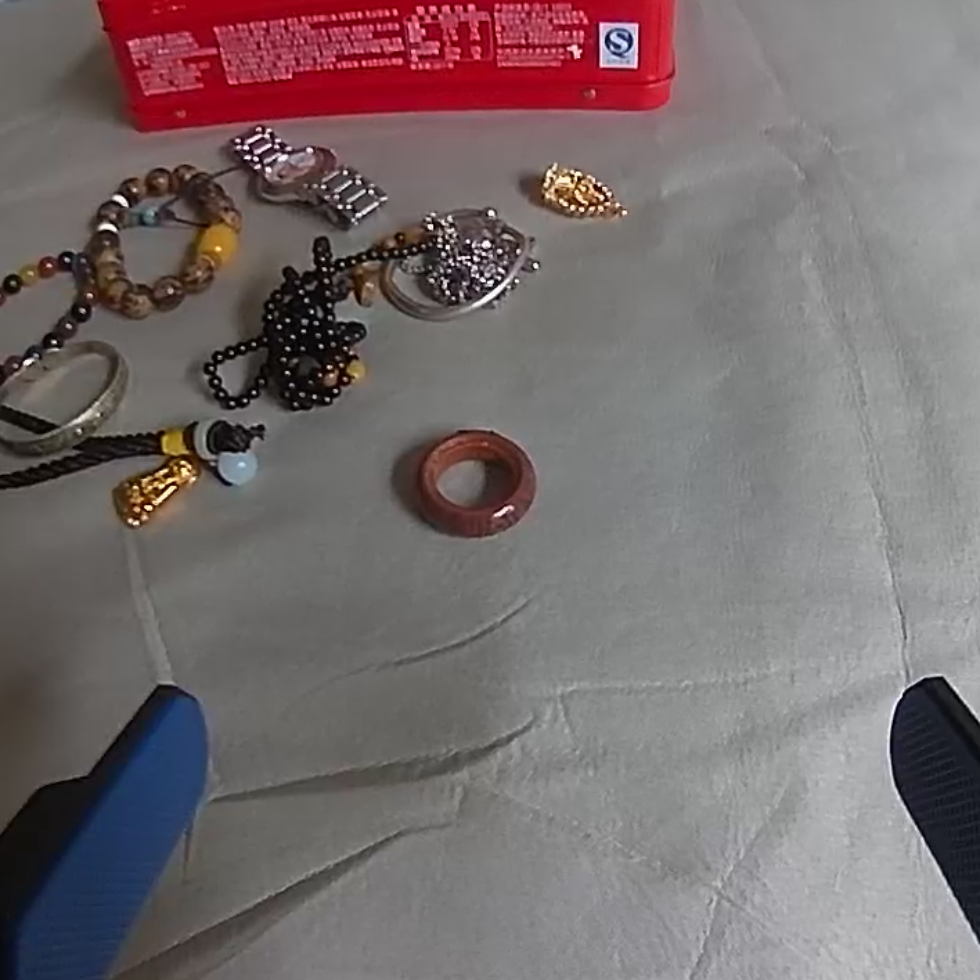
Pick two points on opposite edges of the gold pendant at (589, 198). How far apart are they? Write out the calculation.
Physical span ~ 3.2 cm
Edges: (536, 182), (625, 209)
Span in the image = sqrt((625 - 536)**2 + (209 - 182)**2) = 93 px
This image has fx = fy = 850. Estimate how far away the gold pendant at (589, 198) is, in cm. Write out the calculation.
Depth = focal length * physical span / span in the image = 850 * 3.2 / 93 = 29.2 cm
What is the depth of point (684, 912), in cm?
14.8
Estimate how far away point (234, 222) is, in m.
0.281
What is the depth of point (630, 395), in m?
0.232
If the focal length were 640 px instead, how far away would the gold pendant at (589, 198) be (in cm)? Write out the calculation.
Depth = focal length * physical span / span in the image = 640 * 3.2 / 93 = 22.0 cm
